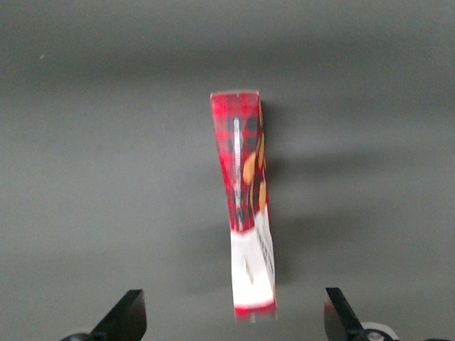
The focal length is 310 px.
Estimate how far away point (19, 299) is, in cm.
40.0
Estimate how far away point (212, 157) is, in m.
0.364
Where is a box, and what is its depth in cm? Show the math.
Pixel: (249, 198)
Edges: (234, 92), (259, 315)
Size in the image = √((259 − 234)² + (315 − 92)²) = 224 px
Actual size ≈ 20.5 cm
Distance = focal length × actual size ÷ size in the image = 310 × 20.5 ÷ 224 = 28.4 cm
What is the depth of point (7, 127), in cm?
35.8
